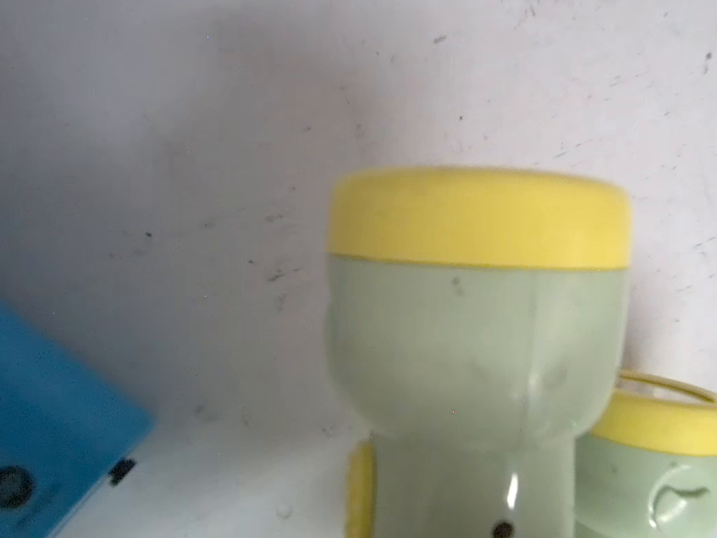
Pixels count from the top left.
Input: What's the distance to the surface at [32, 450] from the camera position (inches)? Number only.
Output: 4.3
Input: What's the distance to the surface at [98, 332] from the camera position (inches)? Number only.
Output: 5.4
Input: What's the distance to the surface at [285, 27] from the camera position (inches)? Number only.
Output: 5.5
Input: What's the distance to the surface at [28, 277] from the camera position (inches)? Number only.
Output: 5.4
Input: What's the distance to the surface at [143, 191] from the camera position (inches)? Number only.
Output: 5.4
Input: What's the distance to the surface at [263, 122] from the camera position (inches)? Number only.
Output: 5.4
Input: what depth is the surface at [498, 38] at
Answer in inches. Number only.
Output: 5.4
